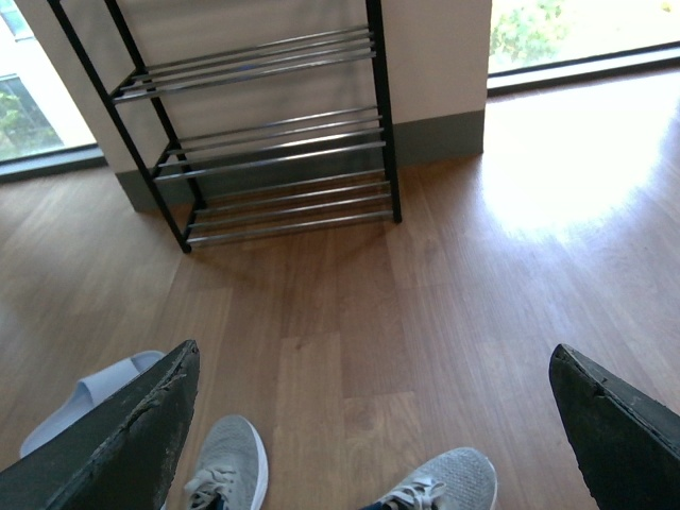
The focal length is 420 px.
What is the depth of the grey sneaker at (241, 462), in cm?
54.0
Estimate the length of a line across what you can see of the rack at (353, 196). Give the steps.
True size ≈ 51.5 cm
Edges: (115, 126), (389, 100)
Size in pixels = sqrt((389 - 115)^2 + (126 - 100)^2) = 275 px
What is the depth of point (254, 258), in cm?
90.6
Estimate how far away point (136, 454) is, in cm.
7.2
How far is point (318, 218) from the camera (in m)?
0.981
